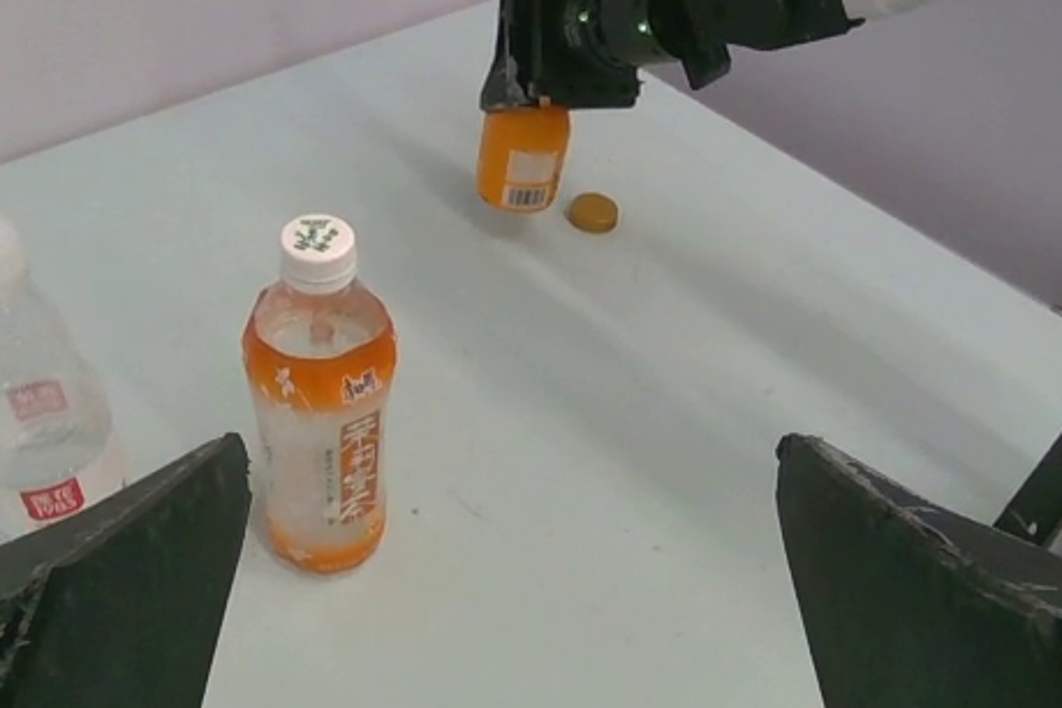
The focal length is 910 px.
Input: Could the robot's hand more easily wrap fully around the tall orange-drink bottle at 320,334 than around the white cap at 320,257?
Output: no
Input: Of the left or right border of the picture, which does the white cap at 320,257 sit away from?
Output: right
